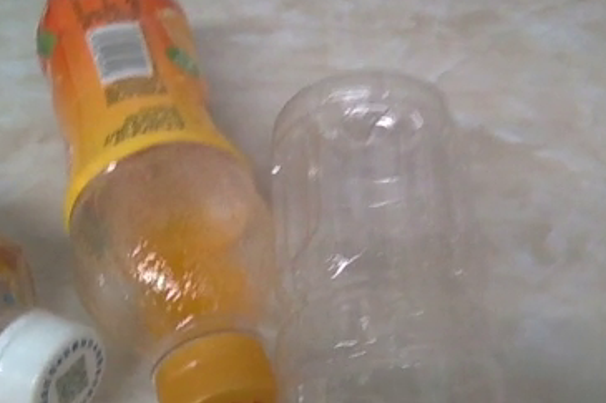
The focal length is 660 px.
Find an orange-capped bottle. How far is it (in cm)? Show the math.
Position in the image: (165, 211)
Opposite edges: (67, 225), (255, 190)
Span in pixels = sqrt((255 - 67)^2 + (225 - 190)^2) = 191 px
True span ≈ 5.9 cm
Depth = focal length * true span / span in pixels = 660 * 5.9 / 191 = 20.4 cm
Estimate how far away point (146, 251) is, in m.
0.187
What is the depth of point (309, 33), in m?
0.357
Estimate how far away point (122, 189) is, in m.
0.195
